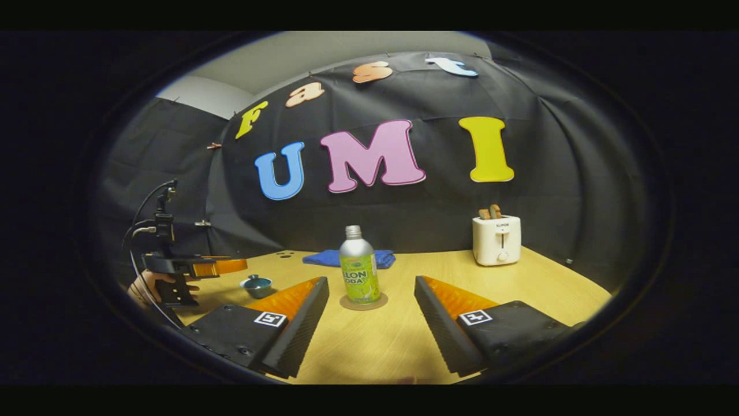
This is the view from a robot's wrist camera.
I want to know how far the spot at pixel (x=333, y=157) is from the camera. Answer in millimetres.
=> Looks like 681 mm.
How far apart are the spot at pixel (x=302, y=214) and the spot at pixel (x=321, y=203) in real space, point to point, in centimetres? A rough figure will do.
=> My estimate is 11 cm.
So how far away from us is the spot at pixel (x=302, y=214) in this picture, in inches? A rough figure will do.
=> That's 30 in.
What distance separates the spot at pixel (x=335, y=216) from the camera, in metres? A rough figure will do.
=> It's about 0.72 m away.
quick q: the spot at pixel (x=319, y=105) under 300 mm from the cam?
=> no
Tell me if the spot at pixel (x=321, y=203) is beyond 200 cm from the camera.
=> no
